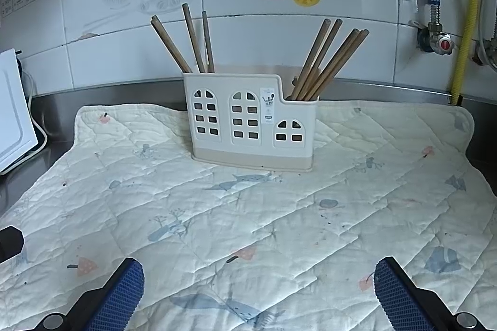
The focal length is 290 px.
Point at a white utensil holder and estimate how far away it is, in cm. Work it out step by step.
Position in the image: (243, 122)
Endpoints: (189, 120), (315, 123)
Apparent span = √((315 - 189)² + (123 - 120)²) = 126 px
Physical span ≈ 18.8 cm
Distance = focal length × physical span / apparent span = 290 × 18.8 / 126 = 43.3 cm
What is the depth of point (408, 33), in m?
0.404
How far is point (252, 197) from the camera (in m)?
0.378
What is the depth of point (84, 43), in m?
0.494
